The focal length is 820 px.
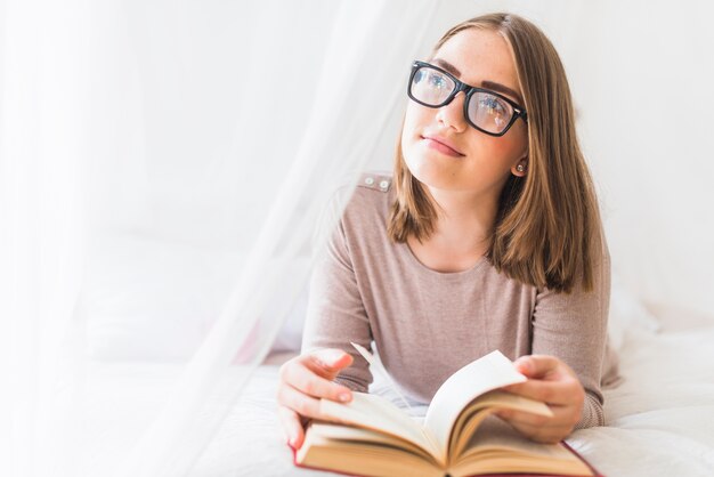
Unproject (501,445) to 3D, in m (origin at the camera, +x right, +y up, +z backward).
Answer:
(0.15, -0.22, -0.87)

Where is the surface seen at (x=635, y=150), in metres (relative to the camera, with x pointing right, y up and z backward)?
(0.72, 0.23, -2.10)

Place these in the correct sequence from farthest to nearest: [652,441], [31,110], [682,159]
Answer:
[682,159] → [652,441] → [31,110]

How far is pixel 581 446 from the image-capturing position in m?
1.04

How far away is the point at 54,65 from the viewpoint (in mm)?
827

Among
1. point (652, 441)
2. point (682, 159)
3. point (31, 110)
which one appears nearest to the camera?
point (31, 110)

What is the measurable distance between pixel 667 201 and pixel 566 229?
995 millimetres

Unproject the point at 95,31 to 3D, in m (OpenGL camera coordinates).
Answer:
(-0.27, 0.21, -0.83)

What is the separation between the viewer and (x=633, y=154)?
2.11 m

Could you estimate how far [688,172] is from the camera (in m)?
2.04

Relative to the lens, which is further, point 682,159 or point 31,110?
point 682,159

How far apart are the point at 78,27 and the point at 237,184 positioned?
22cm

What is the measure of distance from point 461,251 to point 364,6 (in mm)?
535

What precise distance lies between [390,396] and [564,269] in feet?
1.22

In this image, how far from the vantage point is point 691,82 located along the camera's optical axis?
2004 millimetres

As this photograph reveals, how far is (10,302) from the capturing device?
85 cm

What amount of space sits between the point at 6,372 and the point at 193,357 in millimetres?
195

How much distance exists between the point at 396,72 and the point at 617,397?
0.81 meters

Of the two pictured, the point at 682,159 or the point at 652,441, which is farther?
the point at 682,159

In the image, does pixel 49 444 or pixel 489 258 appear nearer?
pixel 49 444

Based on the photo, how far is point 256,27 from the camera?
89 cm

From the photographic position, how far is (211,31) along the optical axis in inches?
35.7

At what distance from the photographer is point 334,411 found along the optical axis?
85 centimetres
